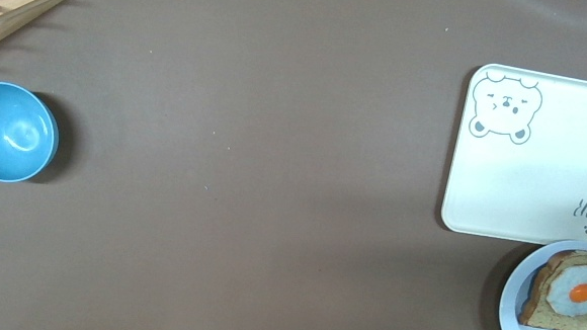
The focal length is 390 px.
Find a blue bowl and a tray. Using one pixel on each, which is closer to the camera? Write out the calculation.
Blue bowl: at (5, 131), depth ~ 56.4 cm
Tray: at (520, 172), depth ~ 63.4 cm
Depths: 56.4 < 63.4
Closer to the camera: blue bowl
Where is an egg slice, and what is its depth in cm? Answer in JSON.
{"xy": [569, 294], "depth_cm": 62.6}
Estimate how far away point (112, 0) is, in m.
0.561
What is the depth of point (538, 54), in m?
0.608
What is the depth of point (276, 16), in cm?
57.7
